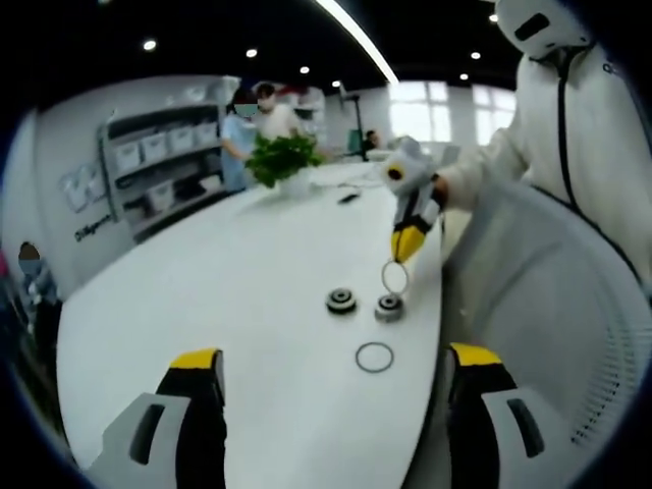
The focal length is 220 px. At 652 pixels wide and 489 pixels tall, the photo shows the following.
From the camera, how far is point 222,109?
6.354 ft

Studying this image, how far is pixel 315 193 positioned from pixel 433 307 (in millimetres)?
796

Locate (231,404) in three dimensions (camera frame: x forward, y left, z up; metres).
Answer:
(0.175, 0.111, -0.171)

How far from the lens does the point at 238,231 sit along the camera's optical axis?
0.650m

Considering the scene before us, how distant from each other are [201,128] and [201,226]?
5.850 ft

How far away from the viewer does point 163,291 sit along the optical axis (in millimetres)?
384

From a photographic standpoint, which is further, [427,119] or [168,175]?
[427,119]

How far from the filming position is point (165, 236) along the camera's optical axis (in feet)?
2.496

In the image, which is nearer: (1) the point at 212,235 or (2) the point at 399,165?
(2) the point at 399,165

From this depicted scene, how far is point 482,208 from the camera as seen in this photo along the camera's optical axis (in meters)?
0.289

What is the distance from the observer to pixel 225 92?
1.878 metres

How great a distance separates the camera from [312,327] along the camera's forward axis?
0.279 m

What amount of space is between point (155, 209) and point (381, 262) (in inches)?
93.26

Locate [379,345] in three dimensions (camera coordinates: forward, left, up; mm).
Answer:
(239, -57, -116)

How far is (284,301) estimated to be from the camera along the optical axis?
33.4 cm

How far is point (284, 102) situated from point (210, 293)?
3.756 meters

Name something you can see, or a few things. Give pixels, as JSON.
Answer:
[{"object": "thin black rubber ring", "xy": [393, 276]}]

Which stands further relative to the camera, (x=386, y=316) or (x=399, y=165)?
(x=399, y=165)
